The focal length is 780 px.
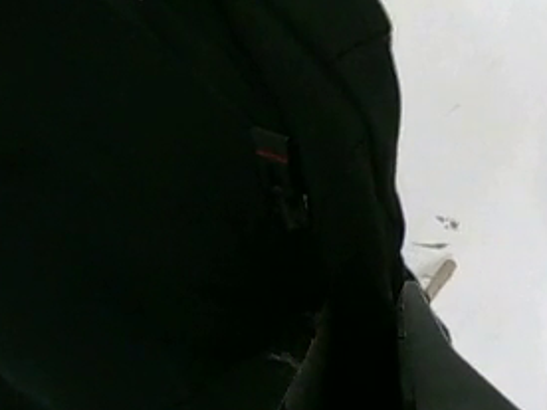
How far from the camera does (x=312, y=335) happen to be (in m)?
0.11

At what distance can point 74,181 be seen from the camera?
0.672 feet

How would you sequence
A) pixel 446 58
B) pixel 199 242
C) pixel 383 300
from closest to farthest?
pixel 383 300
pixel 199 242
pixel 446 58

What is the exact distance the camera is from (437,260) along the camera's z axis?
311 mm

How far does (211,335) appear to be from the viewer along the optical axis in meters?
0.21

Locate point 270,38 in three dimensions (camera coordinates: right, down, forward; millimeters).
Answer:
(0, -33, 157)

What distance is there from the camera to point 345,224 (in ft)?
0.47

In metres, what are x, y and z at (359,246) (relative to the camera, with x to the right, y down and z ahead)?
(0.016, 0.008, 0.141)

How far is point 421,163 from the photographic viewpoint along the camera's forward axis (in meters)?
0.30

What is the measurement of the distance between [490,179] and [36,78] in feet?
0.61

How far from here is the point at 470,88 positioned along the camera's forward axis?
0.30 metres

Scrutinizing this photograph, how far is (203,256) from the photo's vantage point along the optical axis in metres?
0.20

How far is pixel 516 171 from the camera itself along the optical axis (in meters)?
0.32

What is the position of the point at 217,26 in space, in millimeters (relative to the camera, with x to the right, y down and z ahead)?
(-12, -41, 181)

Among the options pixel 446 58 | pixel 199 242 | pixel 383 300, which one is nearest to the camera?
pixel 383 300

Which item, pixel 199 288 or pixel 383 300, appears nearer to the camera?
pixel 383 300

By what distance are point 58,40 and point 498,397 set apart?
146mm

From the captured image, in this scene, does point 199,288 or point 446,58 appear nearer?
point 199,288

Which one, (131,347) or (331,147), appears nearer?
(331,147)

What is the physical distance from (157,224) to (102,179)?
0.02 metres

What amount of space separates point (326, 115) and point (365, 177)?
0.01 metres

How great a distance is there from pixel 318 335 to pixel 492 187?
221 millimetres
